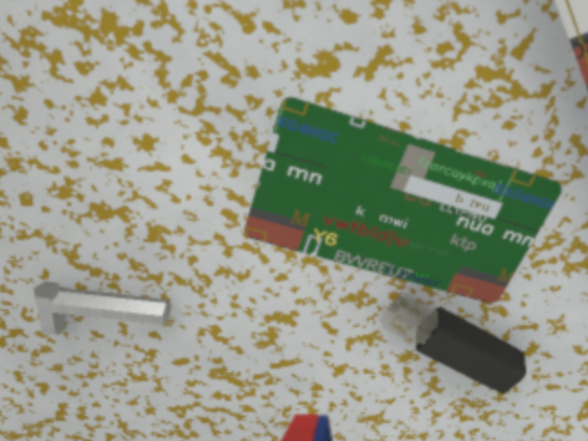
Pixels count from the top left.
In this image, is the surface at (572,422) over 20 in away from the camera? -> no
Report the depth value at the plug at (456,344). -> 9.8 in
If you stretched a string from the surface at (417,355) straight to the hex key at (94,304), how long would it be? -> 4.2 in
